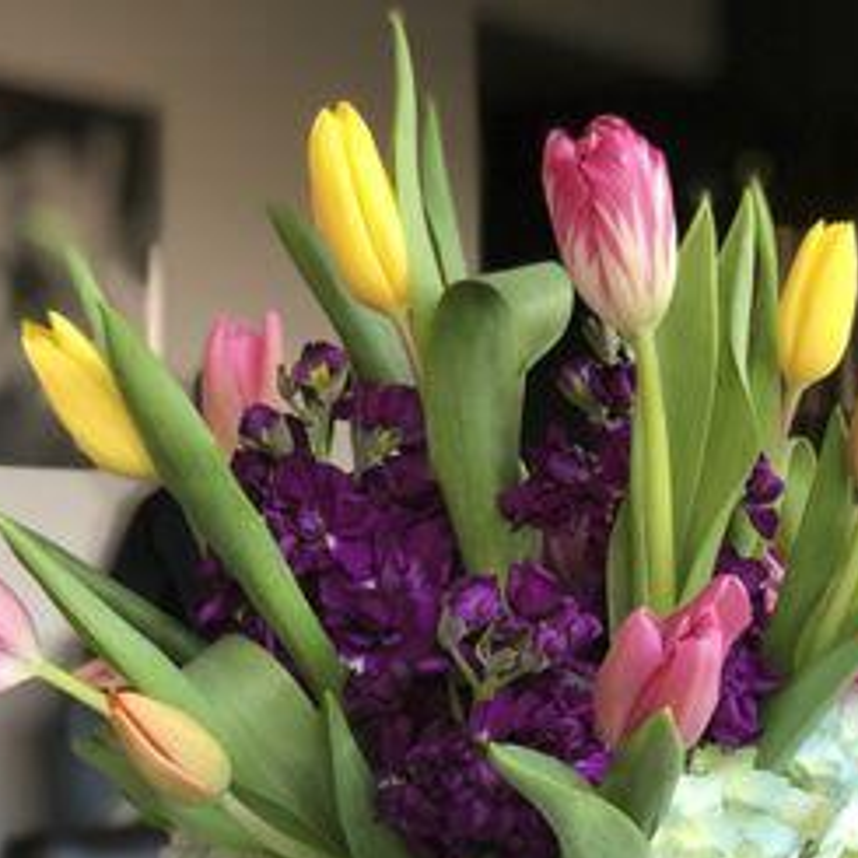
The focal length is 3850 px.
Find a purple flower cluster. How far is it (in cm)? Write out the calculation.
Location: (464, 621)
Edge pixels: (288, 376), (604, 768)
Size in pixels = √((604 − 288)² + (768 − 376)²) = 504 px
Physical size ≈ 17.1 cm
Depth = focal length × physical size ÷ size in pixels = 3850 × 17.1 ÷ 504 = 130.6 cm
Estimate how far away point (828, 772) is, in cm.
133.3
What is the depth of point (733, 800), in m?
1.303
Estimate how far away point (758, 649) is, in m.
1.340
